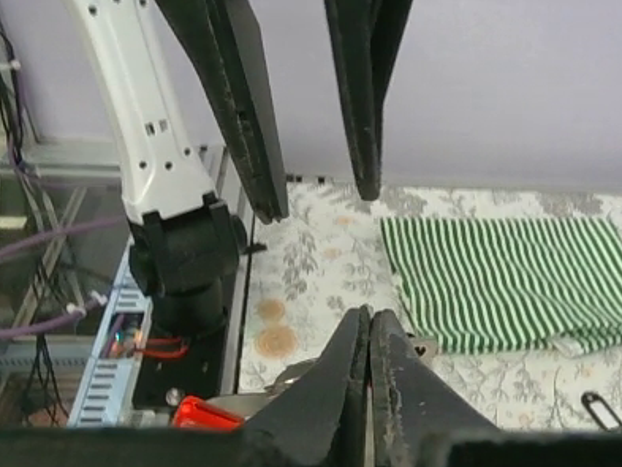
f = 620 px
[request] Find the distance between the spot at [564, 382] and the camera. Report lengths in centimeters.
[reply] The spot at [564, 382] has a depth from the camera of 55.7 cm.
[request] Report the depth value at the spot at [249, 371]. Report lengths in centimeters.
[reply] The spot at [249, 371] is at a depth of 56.4 cm.
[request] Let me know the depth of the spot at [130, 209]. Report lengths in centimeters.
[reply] The camera is separated from the spot at [130, 209] by 49.1 cm.
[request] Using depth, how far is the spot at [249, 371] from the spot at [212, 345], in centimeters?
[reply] The distance from the spot at [249, 371] to the spot at [212, 345] is 4.1 cm.
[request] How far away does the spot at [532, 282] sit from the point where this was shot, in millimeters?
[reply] From the lens, the spot at [532, 282] is about 641 mm away.
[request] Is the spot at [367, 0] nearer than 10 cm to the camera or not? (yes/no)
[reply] no
